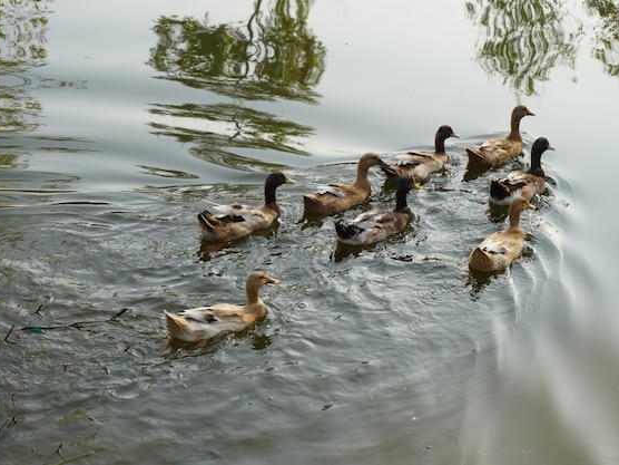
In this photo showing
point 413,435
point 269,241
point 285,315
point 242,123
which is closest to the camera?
point 413,435

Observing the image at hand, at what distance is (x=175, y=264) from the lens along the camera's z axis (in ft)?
33.2

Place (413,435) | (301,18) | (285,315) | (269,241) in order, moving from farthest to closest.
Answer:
(301,18) > (269,241) > (285,315) > (413,435)

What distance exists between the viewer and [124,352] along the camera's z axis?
324 inches

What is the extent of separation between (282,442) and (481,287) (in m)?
3.80

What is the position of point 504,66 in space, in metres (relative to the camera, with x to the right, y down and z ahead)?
(3.79, -3.22, 16.73)

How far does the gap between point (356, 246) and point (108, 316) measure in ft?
11.8

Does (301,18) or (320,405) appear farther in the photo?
(301,18)

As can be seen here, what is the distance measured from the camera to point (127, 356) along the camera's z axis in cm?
820

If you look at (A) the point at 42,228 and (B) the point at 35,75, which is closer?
(A) the point at 42,228

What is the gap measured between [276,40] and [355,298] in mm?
8646

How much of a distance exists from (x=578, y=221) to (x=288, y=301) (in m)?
4.64

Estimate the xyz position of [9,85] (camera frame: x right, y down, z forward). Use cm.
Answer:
(-500, -245, 1426)

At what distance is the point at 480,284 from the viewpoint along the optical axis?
10.1 m

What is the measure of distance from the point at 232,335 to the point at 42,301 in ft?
6.60

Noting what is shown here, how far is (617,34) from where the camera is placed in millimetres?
18272

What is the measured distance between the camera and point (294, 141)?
13.7 meters

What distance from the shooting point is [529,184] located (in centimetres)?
1286

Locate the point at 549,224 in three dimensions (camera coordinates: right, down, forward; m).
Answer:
(3.33, -0.11, 11.96)

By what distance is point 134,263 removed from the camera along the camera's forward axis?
999cm

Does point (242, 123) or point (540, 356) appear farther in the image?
point (242, 123)

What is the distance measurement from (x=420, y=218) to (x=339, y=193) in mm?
1215

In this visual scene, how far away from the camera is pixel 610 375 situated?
28.3ft
